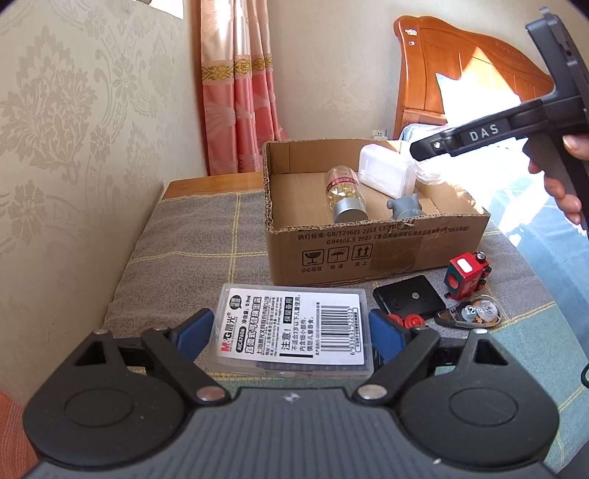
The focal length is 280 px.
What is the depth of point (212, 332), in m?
0.136
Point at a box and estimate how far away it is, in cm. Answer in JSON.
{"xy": [368, 254], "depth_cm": 26.2}
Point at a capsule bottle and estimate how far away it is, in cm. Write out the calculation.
Pixel: (344, 195)
Opposite edges: (327, 199), (361, 190)
Apparent span = √((361 − 327)² + (199 − 190)²) = 35 px
Actual span ≈ 4.2 cm
Depth = focal length × actual span ÷ apparent span = 280 × 4.2 ÷ 35 = 33.6 cm
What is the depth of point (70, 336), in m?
0.181
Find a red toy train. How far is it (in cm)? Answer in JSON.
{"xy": [466, 275], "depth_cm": 22.8}
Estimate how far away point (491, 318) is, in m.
0.227
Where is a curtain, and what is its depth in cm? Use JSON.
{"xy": [239, 92], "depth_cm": 74.3}
